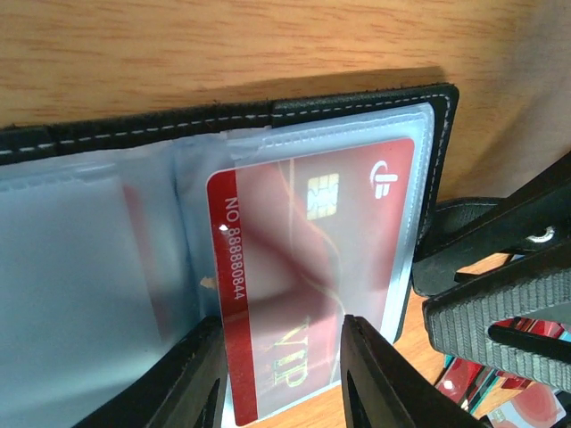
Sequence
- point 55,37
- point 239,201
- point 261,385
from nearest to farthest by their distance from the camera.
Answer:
point 55,37 < point 239,201 < point 261,385

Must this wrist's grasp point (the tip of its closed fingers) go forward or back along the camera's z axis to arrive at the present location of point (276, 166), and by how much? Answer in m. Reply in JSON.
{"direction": "back", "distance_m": 0.017}

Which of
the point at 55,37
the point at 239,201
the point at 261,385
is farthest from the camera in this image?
the point at 261,385

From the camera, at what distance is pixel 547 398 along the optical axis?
318mm

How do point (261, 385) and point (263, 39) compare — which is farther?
point (261, 385)

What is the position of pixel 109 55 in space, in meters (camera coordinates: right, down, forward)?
(-0.031, -0.028, 0.062)

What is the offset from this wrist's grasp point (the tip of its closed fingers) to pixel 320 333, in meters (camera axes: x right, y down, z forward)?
(0.011, 0.005, 0.015)

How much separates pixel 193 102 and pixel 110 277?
1.62 inches

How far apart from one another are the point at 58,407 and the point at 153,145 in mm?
66

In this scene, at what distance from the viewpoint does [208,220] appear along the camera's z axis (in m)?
0.076

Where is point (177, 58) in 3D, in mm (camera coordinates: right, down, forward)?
(-20, -30, 67)

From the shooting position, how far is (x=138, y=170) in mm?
68

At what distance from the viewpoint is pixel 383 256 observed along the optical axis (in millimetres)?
109

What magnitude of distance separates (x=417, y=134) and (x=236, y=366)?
8.2 centimetres

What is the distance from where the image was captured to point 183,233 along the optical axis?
0.259 feet

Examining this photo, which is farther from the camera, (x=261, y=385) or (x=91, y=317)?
(x=261, y=385)

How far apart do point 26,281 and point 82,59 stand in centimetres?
4.3

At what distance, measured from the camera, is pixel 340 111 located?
8.4 centimetres

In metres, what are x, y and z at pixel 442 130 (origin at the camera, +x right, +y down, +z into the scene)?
(0.047, -0.024, 0.101)

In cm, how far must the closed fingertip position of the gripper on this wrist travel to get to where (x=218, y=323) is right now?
1.9

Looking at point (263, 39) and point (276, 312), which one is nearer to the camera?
point (263, 39)

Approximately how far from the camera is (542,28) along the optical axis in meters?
0.111

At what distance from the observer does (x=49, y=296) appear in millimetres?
70

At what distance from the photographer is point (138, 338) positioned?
0.084 m

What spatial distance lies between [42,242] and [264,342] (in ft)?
0.203

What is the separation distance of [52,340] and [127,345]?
0.62 inches

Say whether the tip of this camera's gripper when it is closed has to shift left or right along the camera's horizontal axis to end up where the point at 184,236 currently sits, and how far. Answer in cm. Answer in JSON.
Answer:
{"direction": "left", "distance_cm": 2.3}
